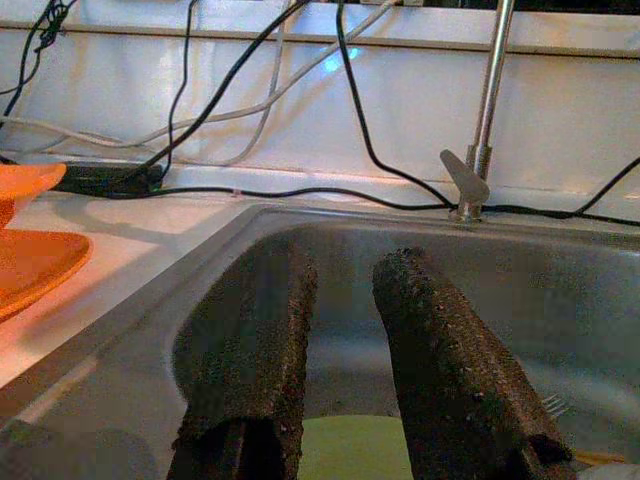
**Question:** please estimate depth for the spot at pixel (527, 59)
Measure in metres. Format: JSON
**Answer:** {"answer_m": 0.475}

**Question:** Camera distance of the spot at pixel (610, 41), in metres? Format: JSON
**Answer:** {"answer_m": 0.443}

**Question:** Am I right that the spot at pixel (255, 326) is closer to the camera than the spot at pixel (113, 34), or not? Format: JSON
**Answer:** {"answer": true}

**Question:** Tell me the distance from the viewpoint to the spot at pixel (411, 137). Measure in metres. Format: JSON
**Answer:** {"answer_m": 0.509}

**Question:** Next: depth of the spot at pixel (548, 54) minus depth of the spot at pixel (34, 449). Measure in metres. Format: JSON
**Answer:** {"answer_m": 0.344}

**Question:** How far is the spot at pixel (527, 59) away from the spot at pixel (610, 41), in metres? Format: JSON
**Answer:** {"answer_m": 0.082}

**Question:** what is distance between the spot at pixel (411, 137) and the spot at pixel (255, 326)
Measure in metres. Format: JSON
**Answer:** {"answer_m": 0.480}

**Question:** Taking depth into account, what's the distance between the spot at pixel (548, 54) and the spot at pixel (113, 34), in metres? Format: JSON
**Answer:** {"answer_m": 0.541}

